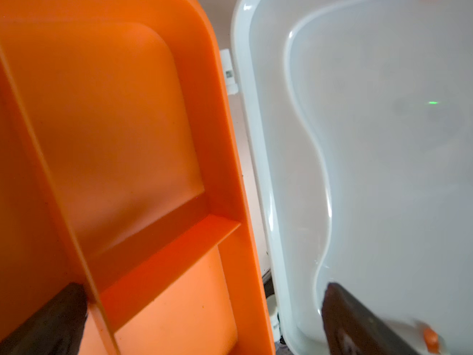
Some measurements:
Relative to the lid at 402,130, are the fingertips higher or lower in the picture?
The fingertips are lower in the picture.

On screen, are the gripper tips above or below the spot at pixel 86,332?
The gripper tips appear above the spot at pixel 86,332 in the frame.

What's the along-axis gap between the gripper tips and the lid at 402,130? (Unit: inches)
Looking down the gripper's axis, the fingertips are behind the lid at 402,130 by 1.9 inches.

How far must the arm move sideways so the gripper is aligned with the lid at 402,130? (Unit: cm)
The lateral move that lines the hand up with the lid at 402,130 is 9.6 centimeters to the right.

